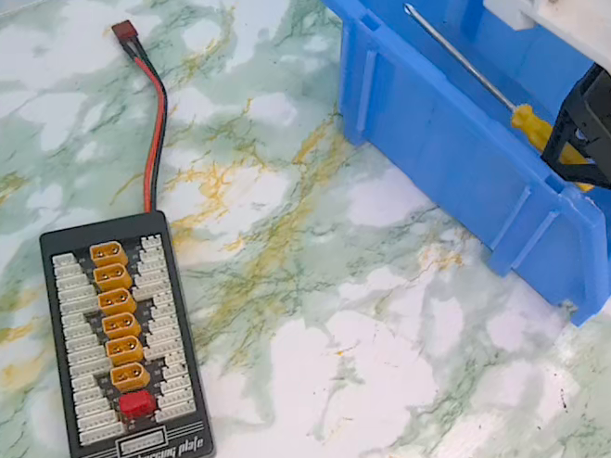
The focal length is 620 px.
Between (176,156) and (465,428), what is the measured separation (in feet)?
0.83

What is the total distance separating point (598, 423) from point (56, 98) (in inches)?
16.14

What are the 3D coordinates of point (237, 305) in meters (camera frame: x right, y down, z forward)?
(-0.037, 0.045, 0.404)

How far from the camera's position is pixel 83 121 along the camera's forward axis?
1.484 ft

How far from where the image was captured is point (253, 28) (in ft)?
1.63

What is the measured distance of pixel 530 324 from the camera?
0.40m

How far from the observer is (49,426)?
371 mm

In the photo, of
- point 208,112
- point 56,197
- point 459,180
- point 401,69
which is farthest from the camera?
point 208,112

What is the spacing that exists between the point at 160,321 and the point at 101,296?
33 mm

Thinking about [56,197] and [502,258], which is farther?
[56,197]

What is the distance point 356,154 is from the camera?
1.492ft

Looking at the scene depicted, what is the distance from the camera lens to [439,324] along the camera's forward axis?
1.321ft

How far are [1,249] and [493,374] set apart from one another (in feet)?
1.00

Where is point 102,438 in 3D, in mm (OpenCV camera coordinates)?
(-102, 105, 352)

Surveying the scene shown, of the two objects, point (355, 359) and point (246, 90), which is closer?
point (355, 359)

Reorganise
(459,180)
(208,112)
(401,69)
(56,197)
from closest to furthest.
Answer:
1. (401,69)
2. (459,180)
3. (56,197)
4. (208,112)

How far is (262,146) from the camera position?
45.4cm

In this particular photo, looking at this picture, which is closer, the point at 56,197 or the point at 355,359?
the point at 355,359

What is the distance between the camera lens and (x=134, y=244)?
1.321 feet

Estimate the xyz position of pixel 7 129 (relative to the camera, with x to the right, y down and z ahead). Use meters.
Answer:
(-0.178, -0.056, 0.447)

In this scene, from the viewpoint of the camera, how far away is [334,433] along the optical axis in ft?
1.22

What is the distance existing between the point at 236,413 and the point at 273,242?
0.350ft

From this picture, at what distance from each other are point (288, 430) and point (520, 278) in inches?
7.29
